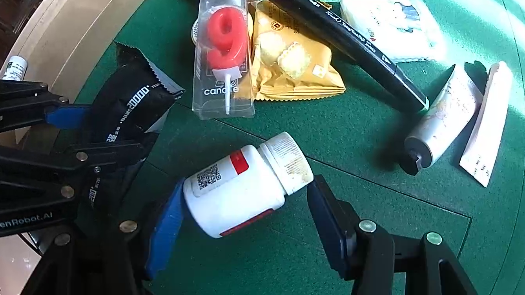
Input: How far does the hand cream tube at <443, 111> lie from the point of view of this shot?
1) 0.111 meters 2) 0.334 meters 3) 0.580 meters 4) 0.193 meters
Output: 1)
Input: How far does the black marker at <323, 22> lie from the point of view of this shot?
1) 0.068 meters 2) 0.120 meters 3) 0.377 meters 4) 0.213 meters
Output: 2)
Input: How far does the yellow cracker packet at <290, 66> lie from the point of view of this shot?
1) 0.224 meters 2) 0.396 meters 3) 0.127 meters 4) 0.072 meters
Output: 3)
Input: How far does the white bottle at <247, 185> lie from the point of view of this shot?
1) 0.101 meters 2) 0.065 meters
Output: 1)
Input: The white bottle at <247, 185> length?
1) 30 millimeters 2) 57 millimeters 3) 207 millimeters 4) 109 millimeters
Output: 2)
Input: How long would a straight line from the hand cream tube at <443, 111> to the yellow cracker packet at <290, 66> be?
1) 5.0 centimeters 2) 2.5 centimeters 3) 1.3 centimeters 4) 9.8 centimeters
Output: 4)
